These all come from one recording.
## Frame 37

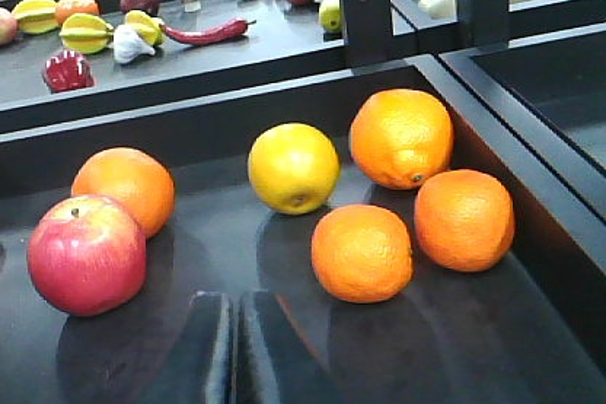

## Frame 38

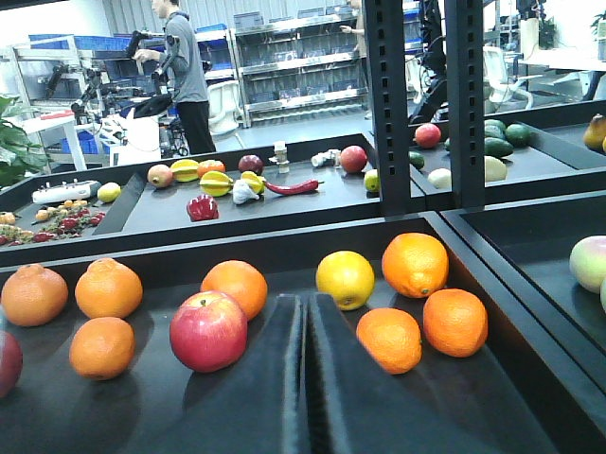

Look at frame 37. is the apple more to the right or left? Left.
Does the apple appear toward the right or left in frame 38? Left.
